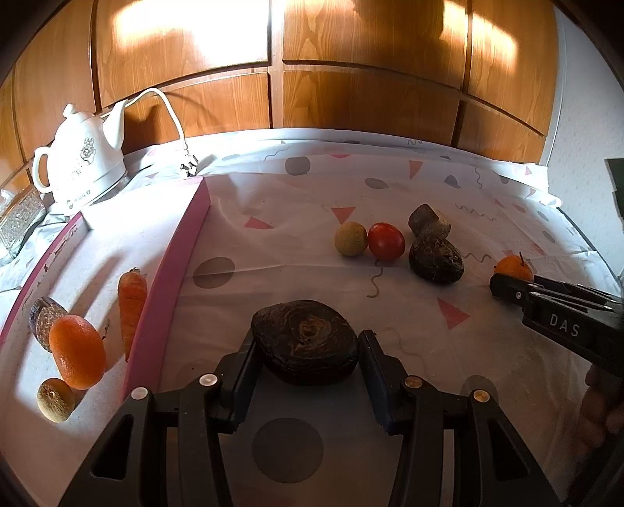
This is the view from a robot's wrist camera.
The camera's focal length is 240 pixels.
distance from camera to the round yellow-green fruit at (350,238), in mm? 164 millimeters
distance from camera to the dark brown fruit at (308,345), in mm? 92 millimeters
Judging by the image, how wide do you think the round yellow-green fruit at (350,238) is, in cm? 2.3 centimeters
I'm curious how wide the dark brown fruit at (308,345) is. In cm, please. 4.0 centimeters
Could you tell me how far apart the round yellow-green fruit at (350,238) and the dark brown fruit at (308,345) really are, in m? 0.094 meters
